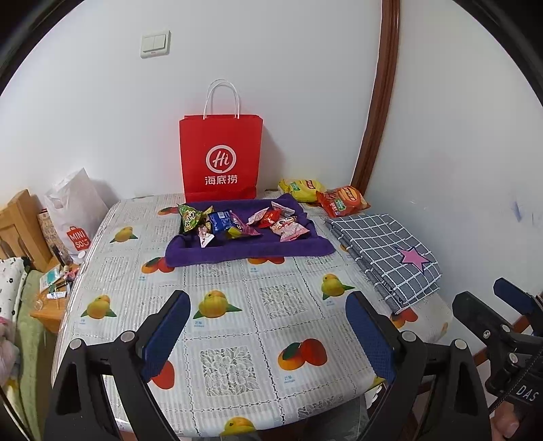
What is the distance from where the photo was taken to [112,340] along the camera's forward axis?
25.0 centimetres

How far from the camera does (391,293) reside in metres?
0.386

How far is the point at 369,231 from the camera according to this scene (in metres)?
0.562

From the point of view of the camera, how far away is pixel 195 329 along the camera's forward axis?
304 millimetres

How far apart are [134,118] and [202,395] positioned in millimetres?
713

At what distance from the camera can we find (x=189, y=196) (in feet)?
1.940

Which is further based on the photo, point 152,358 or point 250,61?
point 250,61

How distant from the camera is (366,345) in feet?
0.265

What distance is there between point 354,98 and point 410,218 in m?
0.491

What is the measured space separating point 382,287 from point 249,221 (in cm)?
37.1

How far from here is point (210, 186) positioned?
0.584 metres

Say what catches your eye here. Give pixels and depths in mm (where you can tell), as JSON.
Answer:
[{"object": "tablecloth", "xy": [238, 339], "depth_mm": 302}, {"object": "yellow chip bag", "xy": [300, 188], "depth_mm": 689}, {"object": "red paper bag", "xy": [221, 159], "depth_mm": 540}, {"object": "purple towel", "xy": [244, 251], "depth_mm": 443}, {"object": "orange chip bag", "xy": [343, 200], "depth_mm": 649}, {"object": "white shopping bag", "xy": [73, 210]}]

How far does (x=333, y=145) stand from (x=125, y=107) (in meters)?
0.752

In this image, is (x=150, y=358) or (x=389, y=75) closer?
(x=150, y=358)

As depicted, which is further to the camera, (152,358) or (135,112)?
(135,112)

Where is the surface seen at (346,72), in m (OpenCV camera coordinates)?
(0.277, -0.577, 0.535)

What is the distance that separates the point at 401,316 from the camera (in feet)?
1.152

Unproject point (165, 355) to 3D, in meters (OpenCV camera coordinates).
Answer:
(-0.046, 0.054, 0.074)
